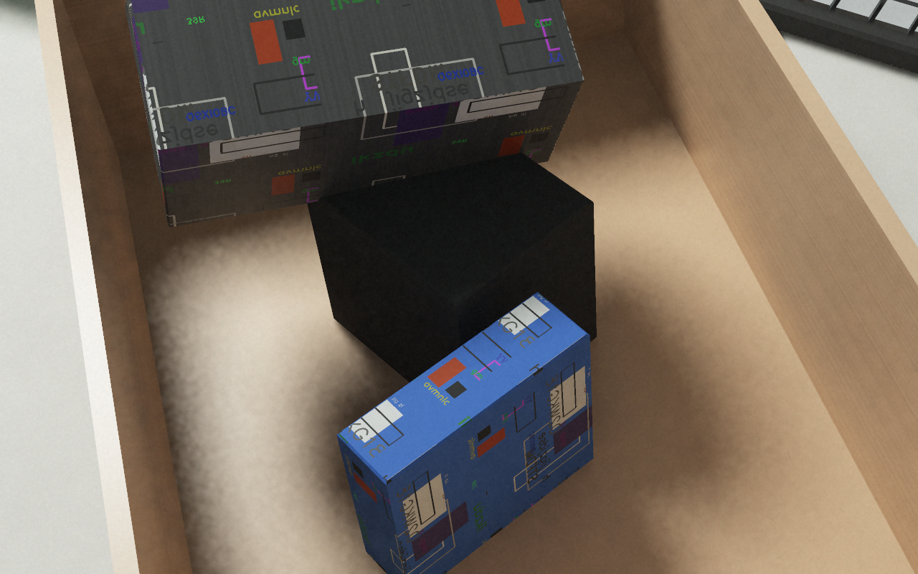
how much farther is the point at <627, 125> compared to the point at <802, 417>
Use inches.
4.3 inches.
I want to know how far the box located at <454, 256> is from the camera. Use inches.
21.3 inches.
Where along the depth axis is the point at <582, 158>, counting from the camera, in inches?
26.7 inches.
